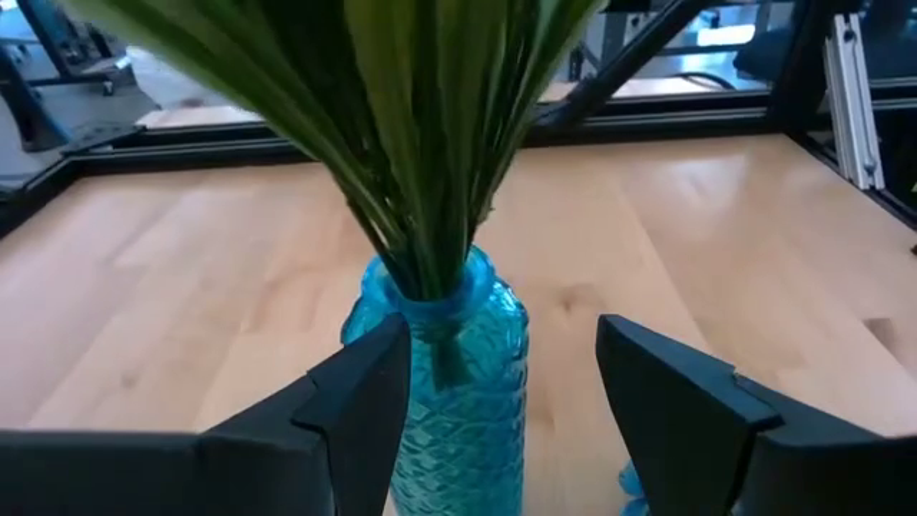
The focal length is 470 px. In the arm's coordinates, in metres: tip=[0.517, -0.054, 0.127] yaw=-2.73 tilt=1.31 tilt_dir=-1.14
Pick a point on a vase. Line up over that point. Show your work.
Vase: pixel (456, 479)
Spot straight below the gripper: (505, 343)
Offset right in the image ~ -0.015 m
Offset up in the image ~ -0.002 m
Image right, in the arm's axes = (cos(yaw), sin(yaw)) = (cos(-2.73), sin(-2.73)) = (-0.916, -0.400)
Image up, in the arm's axes = (-sin(yaw), cos(yaw)) = (0.400, -0.916)
Move = offset right * image right + offset up * image up = -0.015 * (-0.916, -0.400) + (-0.002) * (0.400, -0.916) = (0.013, 0.008) m
Target = tip + move = (0.517, -0.054) + (0.013, 0.008) = (0.530, -0.046) m
Length of the move = sqrt(0.013**2 + 0.008**2) = 0.015 m
Lined up before moving (within 0.02 m)? 0.015 < 0.02, so yes
